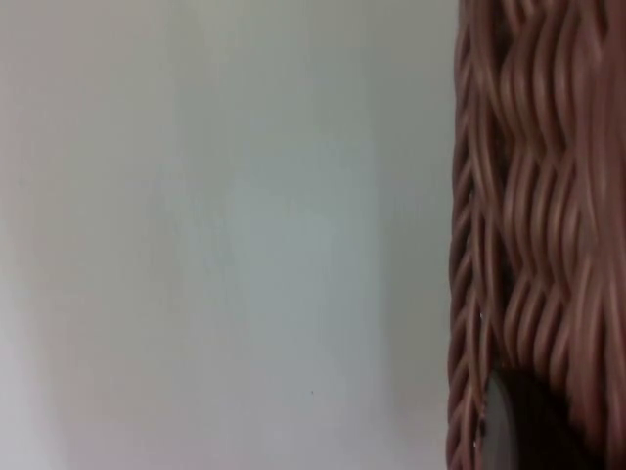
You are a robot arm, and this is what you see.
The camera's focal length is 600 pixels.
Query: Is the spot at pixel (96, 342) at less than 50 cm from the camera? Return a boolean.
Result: true
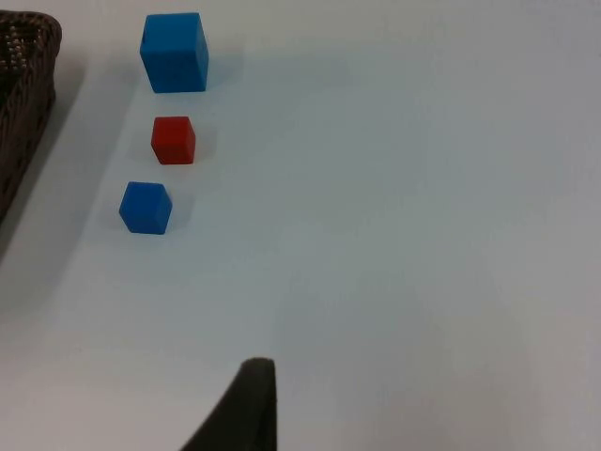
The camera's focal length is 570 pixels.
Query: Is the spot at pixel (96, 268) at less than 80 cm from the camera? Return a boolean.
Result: true
